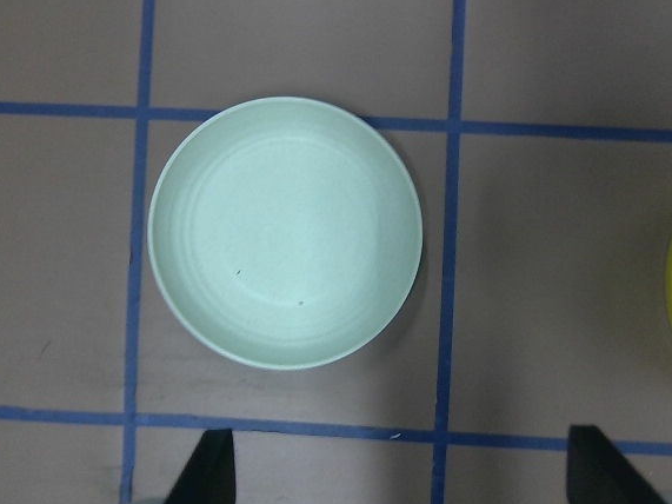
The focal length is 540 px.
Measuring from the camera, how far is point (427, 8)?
0.415 metres

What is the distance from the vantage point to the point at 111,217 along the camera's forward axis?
1.423 ft

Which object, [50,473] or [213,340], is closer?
[213,340]

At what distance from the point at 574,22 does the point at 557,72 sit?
0.040 m

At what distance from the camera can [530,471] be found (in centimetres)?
41.6

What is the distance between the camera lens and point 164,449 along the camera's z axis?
435mm

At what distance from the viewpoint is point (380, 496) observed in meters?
0.424

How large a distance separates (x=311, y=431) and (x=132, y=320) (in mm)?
164

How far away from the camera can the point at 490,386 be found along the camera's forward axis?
1.366ft

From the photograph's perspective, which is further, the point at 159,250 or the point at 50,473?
the point at 50,473

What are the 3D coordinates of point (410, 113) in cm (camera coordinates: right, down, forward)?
(5.7, -10.7, 41.7)

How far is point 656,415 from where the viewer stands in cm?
40.8

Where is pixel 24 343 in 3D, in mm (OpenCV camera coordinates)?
(-246, 72, 441)

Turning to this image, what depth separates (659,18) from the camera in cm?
40.3

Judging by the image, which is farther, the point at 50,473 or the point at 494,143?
the point at 50,473

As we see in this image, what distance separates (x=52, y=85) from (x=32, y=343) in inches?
8.05

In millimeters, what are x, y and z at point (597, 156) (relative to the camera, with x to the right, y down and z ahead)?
(200, -73, 408)

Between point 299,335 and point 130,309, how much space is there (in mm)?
135

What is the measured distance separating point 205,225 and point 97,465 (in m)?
0.208

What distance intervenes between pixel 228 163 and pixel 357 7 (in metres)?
0.156

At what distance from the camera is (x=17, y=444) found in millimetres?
443
